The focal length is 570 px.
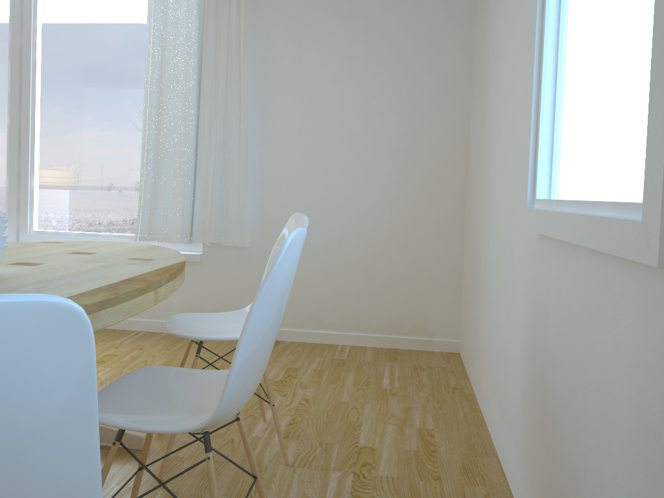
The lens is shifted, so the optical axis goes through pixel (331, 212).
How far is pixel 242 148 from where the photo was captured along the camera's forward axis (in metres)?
3.67

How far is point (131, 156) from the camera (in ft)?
12.9

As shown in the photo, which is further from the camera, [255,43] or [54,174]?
[54,174]

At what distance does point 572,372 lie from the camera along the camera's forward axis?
134cm

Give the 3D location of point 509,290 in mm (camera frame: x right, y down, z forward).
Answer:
(657, 287, 2126)

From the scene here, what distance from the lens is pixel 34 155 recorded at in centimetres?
401

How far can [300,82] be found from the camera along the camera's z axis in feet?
12.1

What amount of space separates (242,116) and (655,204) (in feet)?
10.1

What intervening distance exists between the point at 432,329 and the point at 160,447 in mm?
1971

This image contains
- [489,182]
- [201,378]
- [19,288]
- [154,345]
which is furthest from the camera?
[154,345]

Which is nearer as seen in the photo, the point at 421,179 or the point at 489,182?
the point at 489,182

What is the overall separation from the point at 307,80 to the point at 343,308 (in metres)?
1.49

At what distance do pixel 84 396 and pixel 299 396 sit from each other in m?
2.31

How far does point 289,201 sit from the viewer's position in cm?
373

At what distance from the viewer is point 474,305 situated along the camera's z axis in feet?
9.99

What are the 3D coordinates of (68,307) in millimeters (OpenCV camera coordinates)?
(-231, 83, 502)

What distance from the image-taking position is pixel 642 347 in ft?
3.19

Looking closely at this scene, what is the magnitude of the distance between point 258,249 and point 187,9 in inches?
63.6

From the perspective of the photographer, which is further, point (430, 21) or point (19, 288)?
point (430, 21)

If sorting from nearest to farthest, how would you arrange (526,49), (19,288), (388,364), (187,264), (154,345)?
1. (19,288)
2. (526,49)
3. (388,364)
4. (154,345)
5. (187,264)

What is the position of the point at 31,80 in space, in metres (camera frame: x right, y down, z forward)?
(-2.09, -0.92, 3.99)

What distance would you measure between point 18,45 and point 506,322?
3.72 meters

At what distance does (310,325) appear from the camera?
374 centimetres
